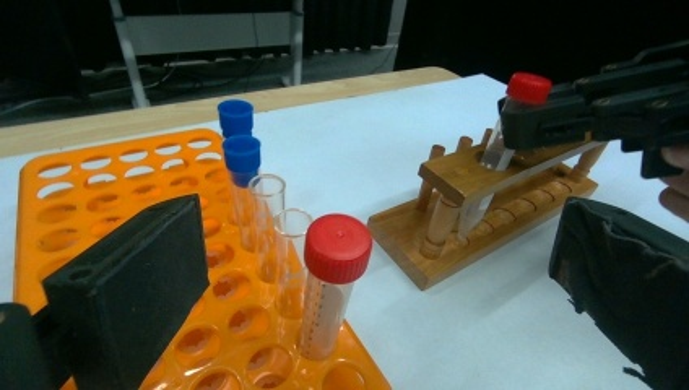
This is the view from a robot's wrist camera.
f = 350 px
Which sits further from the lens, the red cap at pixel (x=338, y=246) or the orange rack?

the orange rack

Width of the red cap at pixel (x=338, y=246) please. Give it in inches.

roughly 0.8 inches

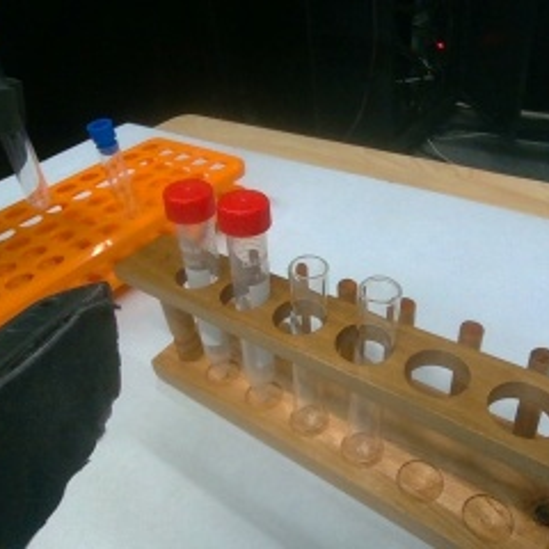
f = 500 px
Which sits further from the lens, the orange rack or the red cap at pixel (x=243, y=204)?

the orange rack

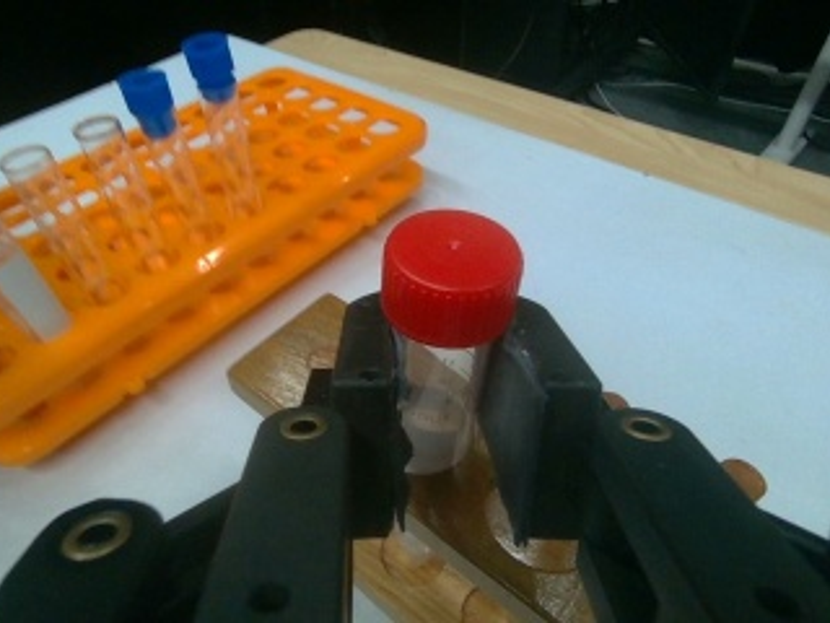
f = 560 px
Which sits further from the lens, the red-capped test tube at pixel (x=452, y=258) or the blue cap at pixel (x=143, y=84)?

the blue cap

